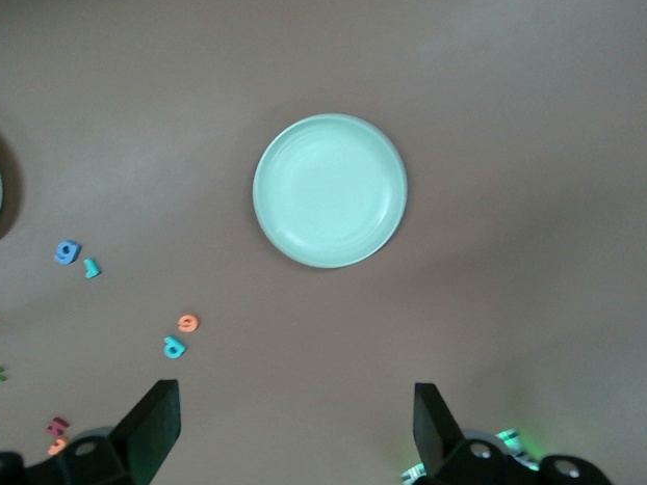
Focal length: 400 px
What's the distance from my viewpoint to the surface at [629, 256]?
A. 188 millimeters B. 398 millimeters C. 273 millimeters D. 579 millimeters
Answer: D. 579 millimeters
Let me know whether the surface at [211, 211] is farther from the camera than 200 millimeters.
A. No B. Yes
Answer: B. Yes
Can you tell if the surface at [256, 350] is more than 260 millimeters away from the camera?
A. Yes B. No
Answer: A. Yes
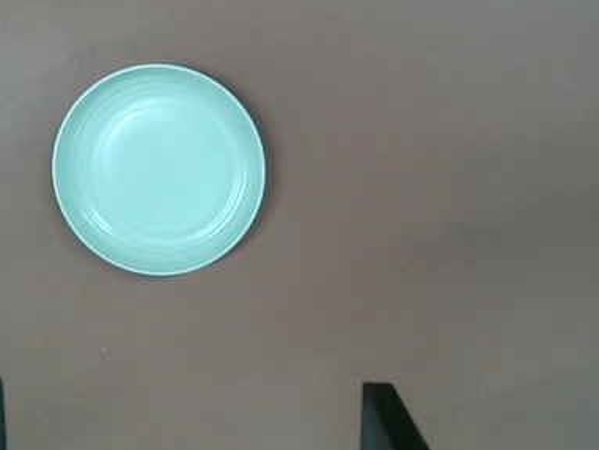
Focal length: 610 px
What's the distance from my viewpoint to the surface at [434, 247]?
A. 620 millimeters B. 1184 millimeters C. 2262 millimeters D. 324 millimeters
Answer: A. 620 millimeters
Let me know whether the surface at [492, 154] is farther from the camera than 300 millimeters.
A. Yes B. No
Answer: A. Yes
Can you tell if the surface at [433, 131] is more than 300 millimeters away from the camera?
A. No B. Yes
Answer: B. Yes
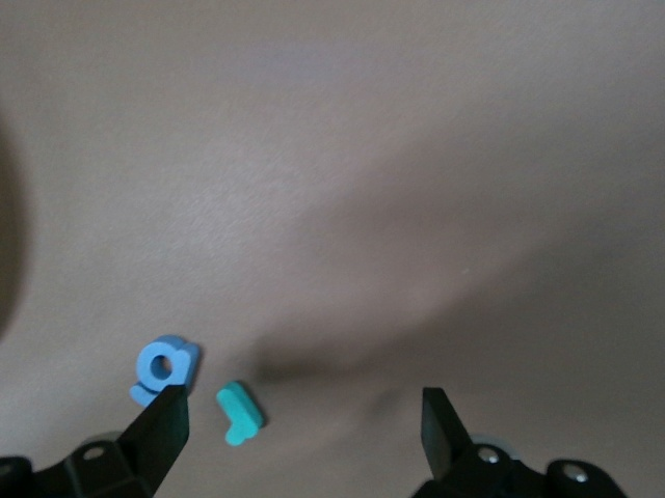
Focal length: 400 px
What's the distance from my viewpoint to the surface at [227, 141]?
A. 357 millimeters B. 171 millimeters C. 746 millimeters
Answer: B. 171 millimeters
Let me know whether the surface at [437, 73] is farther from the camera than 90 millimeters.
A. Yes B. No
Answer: A. Yes
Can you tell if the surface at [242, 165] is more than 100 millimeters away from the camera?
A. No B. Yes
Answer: B. Yes
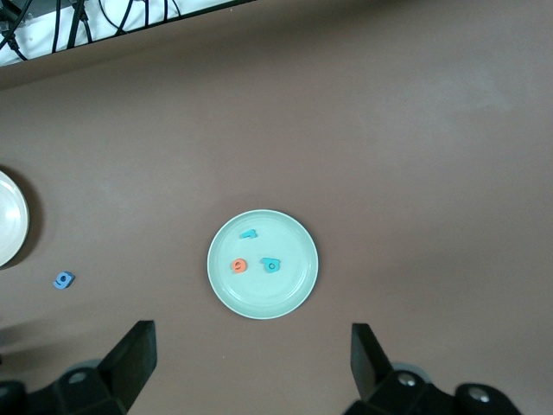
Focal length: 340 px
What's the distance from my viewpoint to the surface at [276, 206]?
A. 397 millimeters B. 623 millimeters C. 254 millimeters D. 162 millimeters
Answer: B. 623 millimeters
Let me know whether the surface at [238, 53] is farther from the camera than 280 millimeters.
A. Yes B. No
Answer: A. Yes
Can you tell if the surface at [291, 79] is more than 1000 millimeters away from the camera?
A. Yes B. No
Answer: B. No
